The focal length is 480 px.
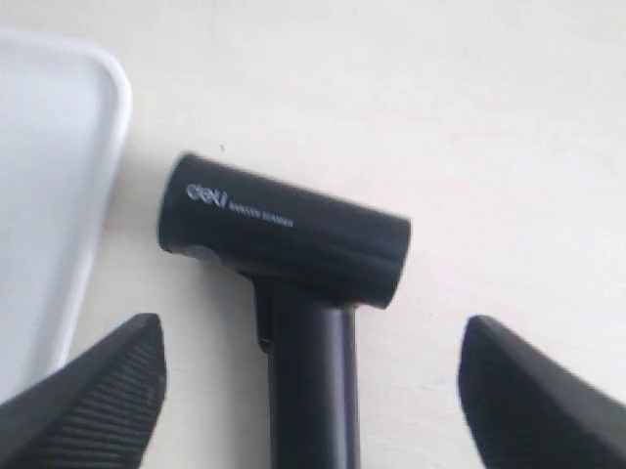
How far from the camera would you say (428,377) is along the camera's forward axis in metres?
0.228

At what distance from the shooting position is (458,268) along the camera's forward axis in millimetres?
240

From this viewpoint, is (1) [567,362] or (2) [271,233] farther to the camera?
(1) [567,362]

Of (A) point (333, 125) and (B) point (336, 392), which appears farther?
(A) point (333, 125)

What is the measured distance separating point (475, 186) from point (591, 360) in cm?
9.9

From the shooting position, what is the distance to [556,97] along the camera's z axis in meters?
0.247

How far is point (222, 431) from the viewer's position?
223 millimetres

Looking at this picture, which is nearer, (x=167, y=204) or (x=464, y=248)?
(x=167, y=204)

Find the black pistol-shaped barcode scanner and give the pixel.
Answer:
[285, 245]

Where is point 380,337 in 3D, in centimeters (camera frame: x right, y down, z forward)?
(3.3, 5.9, 23.1)

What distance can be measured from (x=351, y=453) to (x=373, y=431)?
0.037 meters

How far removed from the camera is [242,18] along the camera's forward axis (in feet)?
0.830

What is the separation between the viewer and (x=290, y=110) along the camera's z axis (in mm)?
249

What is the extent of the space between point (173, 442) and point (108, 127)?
0.156m

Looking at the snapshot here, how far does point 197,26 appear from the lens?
253 mm

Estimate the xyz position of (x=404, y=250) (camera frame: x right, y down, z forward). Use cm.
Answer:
(3.4, 1.3, 17.8)

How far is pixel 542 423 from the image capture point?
7.7 cm

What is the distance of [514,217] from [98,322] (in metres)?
0.211
